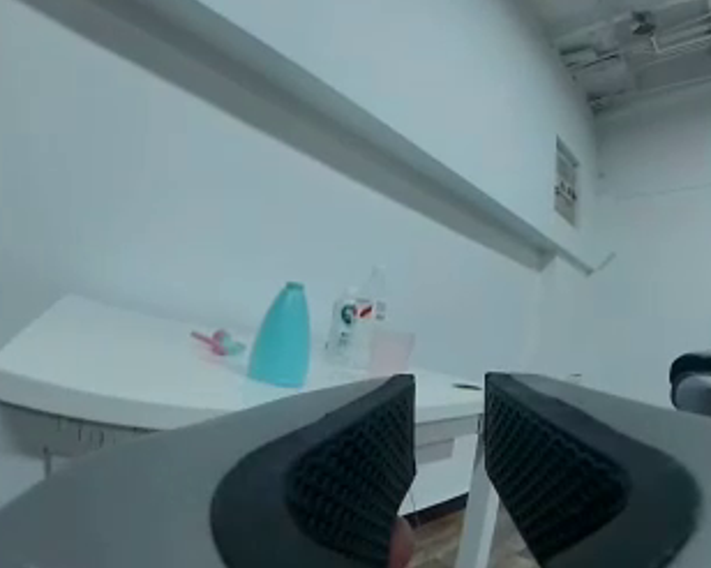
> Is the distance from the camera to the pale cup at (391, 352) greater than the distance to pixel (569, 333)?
nope
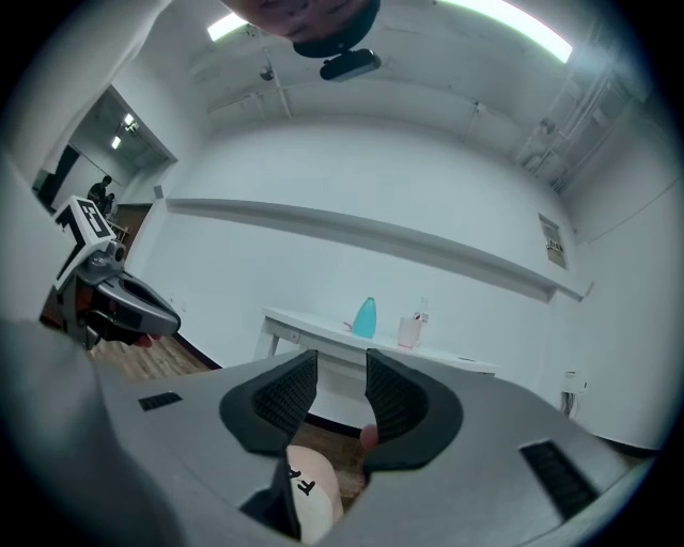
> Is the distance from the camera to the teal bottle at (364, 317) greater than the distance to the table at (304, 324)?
yep
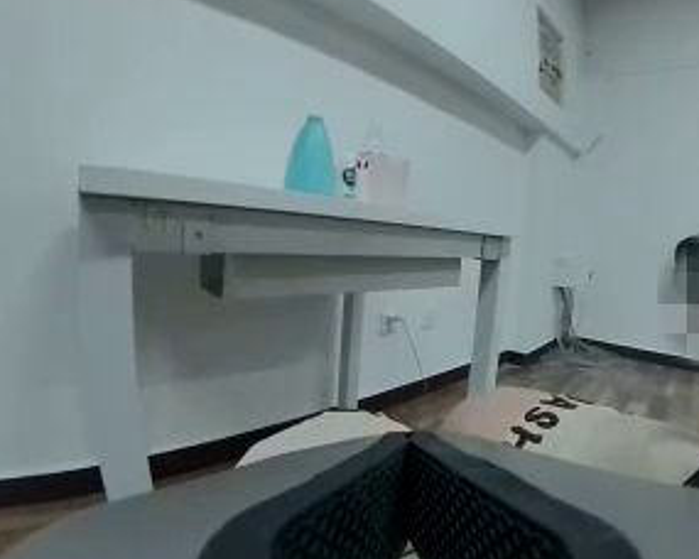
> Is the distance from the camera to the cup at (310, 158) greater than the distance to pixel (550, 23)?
nope
